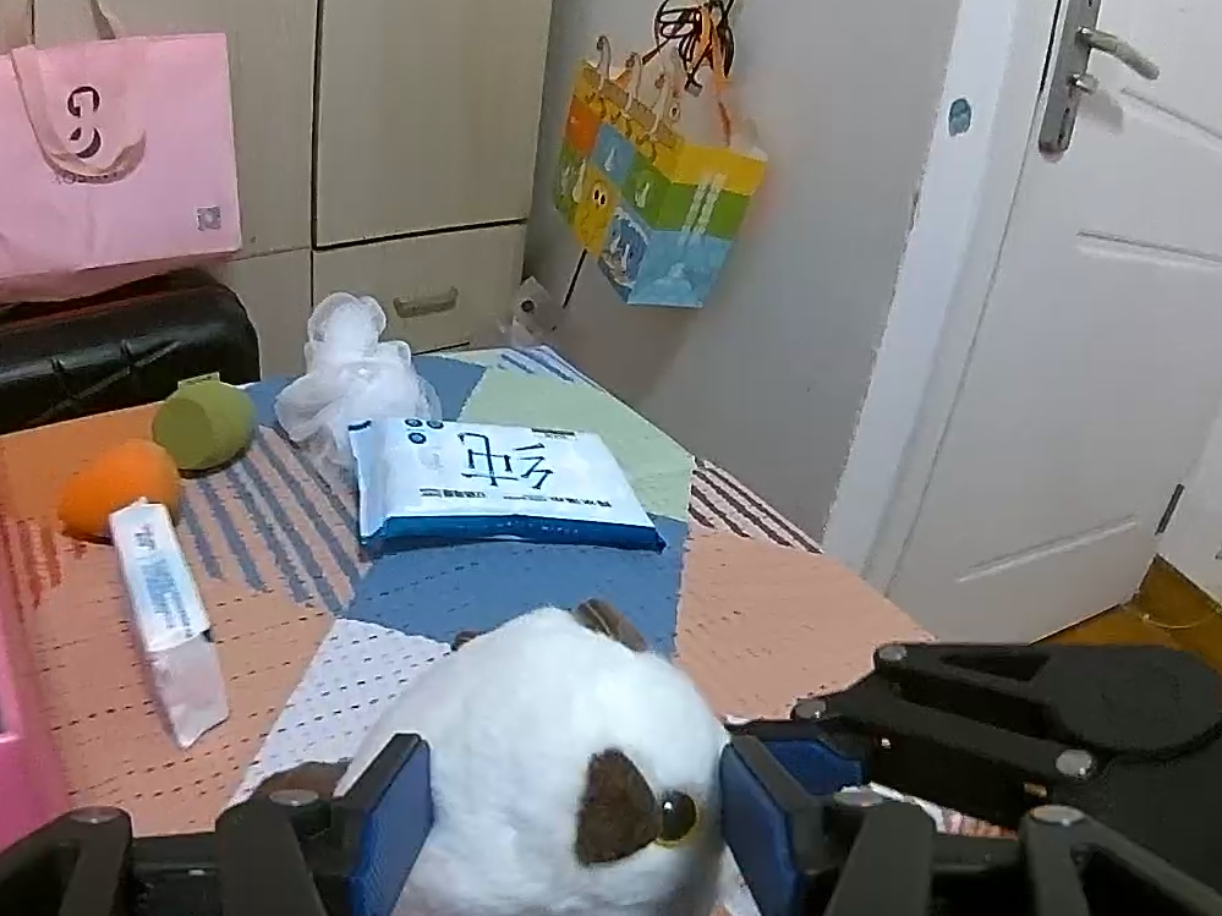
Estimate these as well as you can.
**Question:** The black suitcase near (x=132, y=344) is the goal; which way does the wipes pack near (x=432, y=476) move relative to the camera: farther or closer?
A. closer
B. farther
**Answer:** B.

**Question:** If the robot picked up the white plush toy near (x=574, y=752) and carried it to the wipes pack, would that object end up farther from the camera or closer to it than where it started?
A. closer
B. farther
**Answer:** B.

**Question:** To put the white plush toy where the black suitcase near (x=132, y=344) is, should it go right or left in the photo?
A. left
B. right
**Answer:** A.

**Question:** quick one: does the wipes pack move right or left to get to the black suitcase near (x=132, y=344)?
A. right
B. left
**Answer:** B.

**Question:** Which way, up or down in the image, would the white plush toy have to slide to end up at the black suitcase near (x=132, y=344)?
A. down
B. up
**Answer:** B.

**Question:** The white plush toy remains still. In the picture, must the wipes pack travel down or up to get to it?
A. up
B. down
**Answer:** B.

